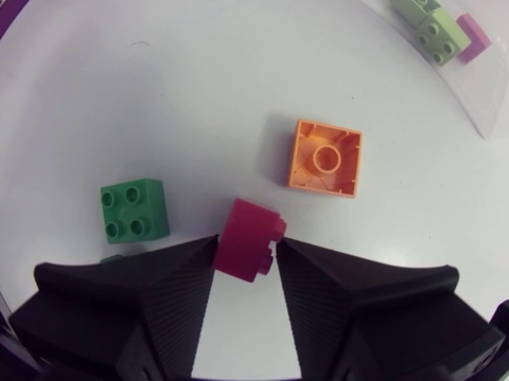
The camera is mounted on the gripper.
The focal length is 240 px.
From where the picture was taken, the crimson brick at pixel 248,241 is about 9.7 centimeters away.
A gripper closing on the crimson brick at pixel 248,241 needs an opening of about 2.2 centimeters.
